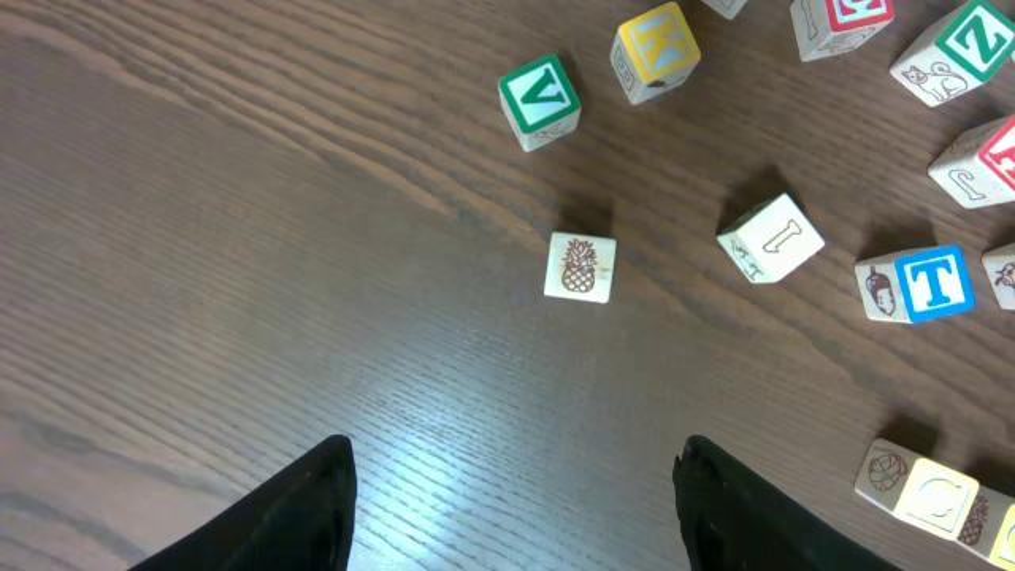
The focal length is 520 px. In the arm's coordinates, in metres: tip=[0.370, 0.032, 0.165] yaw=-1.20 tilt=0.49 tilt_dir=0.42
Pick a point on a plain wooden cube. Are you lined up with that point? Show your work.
Plain wooden cube: at (579, 264)
Where the gripper would land: (516, 363)
Gap right in the picture ≈ 0.029 m
Gap up in the picture ≈ 0.050 m
Picture right, in the arm's axes = (cos(yaw), sin(yaw)) = (cos(-1.20), sin(-1.20)) = (0.362, -0.932)
Picture up, in the arm's axes = (-sin(yaw), cos(yaw)) = (0.932, 0.362)
Move = gap right * picture right + gap up * picture up = 0.029 * (0.362, -0.932) + 0.050 * (0.932, 0.362) = (0.057, -0.009) m
Target = tip + move = (0.370, 0.032) + (0.057, -0.009) = (0.427, 0.023) m
Length of the move = sqrt(0.057^2 + (-0.009)^2) = 0.058 m
Lined up (within 0.02 m)? 0.058 >= 0.02, so no
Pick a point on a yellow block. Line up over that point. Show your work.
Yellow block: at (657, 37)
Where the gripper would land: (516, 363)
Gap right in the picture ≈ 0.063 m
Gap up in the picture ≈ 0.155 m
Picture right, in the arm's axes = (cos(yaw), sin(yaw)) = (cos(-1.20), sin(-1.20)) = (0.362, -0.932)
Picture up, in the arm's axes = (-sin(yaw), cos(yaw)) = (0.932, 0.362)
Move = gap right * picture right + gap up * picture up = 0.063 * (0.362, -0.932) + 0.155 * (0.932, 0.362) = (0.167, -0.003) m
Target = tip + move = (0.370, 0.032) + (0.167, -0.003) = (0.537, 0.029) m
Length of the move = sqrt(0.167^2 + (-0.003)^2) = 0.167 m
Already lined up (within 0.02 m)? 0.167 >= 0.02, so no
